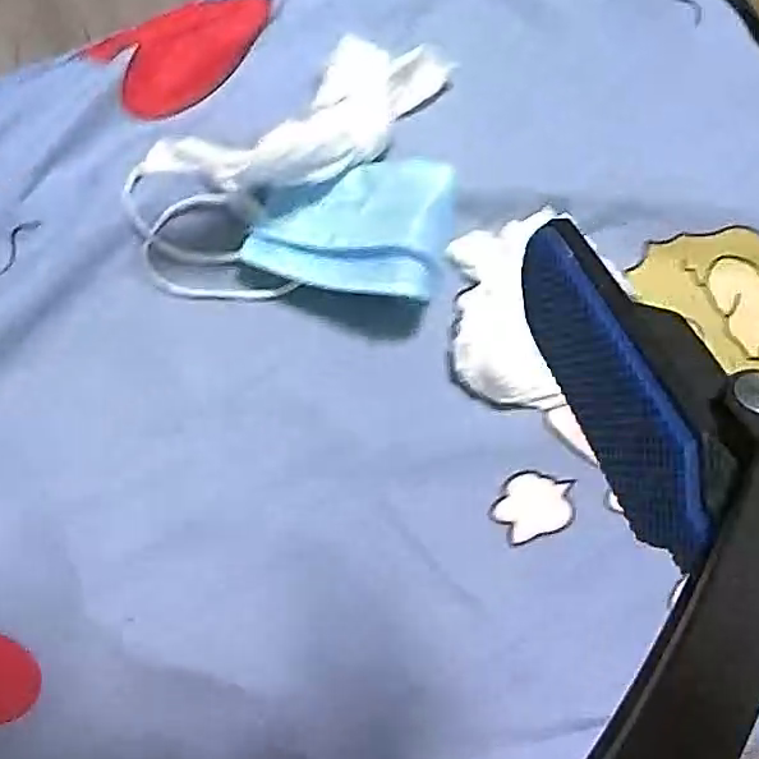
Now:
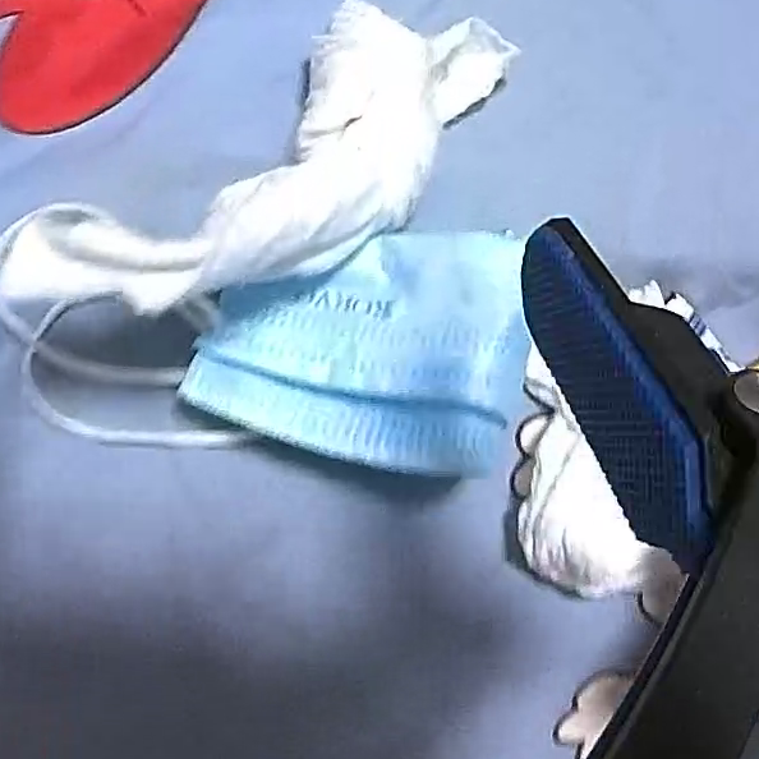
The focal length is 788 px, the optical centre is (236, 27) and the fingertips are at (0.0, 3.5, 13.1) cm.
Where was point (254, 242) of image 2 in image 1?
[275, 152]
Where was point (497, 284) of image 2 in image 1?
[426, 185]
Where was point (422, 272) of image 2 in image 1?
[382, 182]
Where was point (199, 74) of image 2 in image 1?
[252, 84]
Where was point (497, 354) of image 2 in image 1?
[424, 220]
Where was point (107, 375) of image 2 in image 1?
[194, 258]
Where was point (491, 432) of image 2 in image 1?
[421, 268]
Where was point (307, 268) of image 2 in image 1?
[312, 178]
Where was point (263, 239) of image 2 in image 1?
[281, 151]
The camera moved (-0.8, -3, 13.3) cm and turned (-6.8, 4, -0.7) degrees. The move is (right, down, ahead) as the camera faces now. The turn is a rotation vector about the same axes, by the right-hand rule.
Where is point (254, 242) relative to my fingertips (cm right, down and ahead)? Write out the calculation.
In image 1: (275, 152)
Lens distortion: small
With the camera's turn undone = (275, 152) rotated by (6.8, -4, 0.7) degrees = (219, 57)
Shift in y = 57 - 242 = -185 px
Pixels from centre = 57 - 27 = 30 px
Depth = (focal length * move down - pixels from centre * move ahead) / shift = (788 * (-3) - 30 * 13.3) / (-185) = (-2364 - 399) / (-185) = -2763 / (-185) = 14.9 cm
Right of the camera = (x - centre x) * depth / focal length = (254 - 236) * 14.9 / 788 = 0.3 cm
Down from the camera = (y - centre y) * depth / focal length = (242 - 27) * 14.9 / 788 = 4.1 cm
From the fingertips = (right, down, depth) - fingertips = (0.3, 4.1, 14.9) - (0.0, 3.5, 13.1) = (0.3, 0.6, 1.8) cm
Between the fingers? no
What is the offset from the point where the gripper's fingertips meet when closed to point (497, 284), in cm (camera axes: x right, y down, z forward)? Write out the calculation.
In image 1: (426, 185)
Lens distortion: large, but it mostly cancels out here
With the camera's turn undone = (426, 185) rotated by (6.8, -4, 0.7) degrees = (365, 90)
Shift in y = 90 - 284 = -194 px
Pixels from centre = 90 - 27 = 63 px
Depth = (focal length * move down - pixels from centre * move ahead) / shift = (788 * (-3) - 63 * 13.3) / (-194) = (-2364 - 837.9) / (-194) = -3201.9 / (-194) = 16.5 cm
Right of the camera: about 5.9 cm
Down from the camera: about 5.8 cm
From the fingertips = (right, down, depth) - fingertips = (5.9, 5.8, 16.5) - (0.0, 3.5, 13.1) = (5.9, 2.3, 3.4) cm
Between the fingers? no
